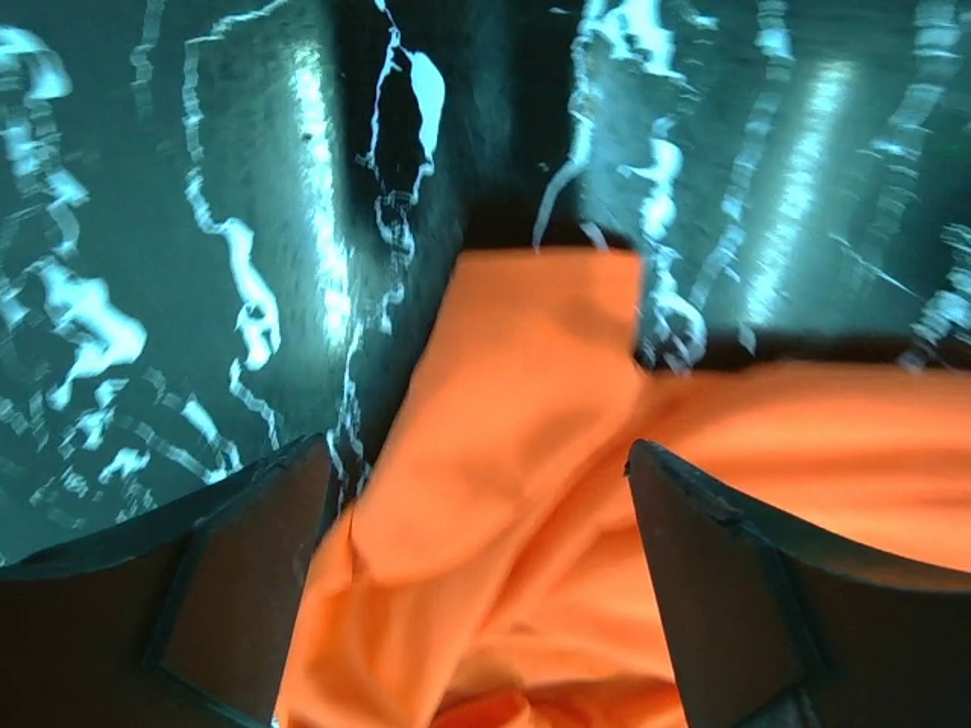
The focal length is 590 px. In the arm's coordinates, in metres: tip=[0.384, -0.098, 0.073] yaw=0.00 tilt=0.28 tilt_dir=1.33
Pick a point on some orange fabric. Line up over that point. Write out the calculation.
Orange fabric: pixel (480, 598)
Going straight down, the gripper lands at: (474, 373)
Error right in the image ≈ 0.001 m
Error up in the image ≈ -0.077 m
Image right, in the arm's axes = (cos(yaw), sin(yaw)) = (cos(0.00), sin(0.00)) = (1.000, 0.000)
Image up, in the arm's axes = (-sin(yaw), cos(yaw)) = (0.000, 1.000)
Move = error right * image right + error up * image up = 0.001 * (1.000, 0.000) + (-0.077) * (0.000, 1.000) = (0.001, -0.077) m
Goal = tip + move = (0.384, -0.098) + (0.001, -0.077) = (0.385, -0.175) m
Length of the move = sqrt(0.001^2 + (-0.077)^2) = 0.077 m
Lined up already (within 0.02 m)? 0.077 >= 0.02, so no
